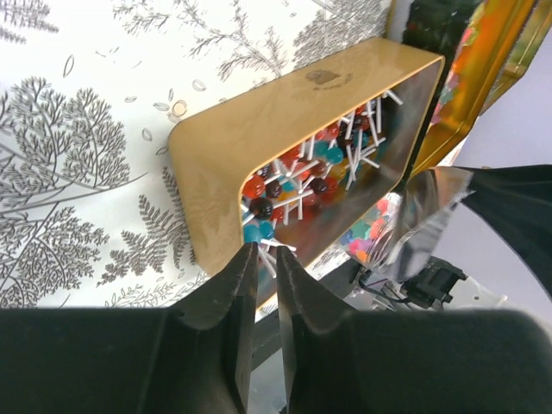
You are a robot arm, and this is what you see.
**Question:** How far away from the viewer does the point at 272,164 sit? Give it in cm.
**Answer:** 19.7

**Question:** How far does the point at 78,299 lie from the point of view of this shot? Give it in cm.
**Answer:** 17.1

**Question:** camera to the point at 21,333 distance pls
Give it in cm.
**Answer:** 3.2

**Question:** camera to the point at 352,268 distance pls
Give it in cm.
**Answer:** 57.3

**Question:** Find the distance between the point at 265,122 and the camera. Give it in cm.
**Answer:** 15.8

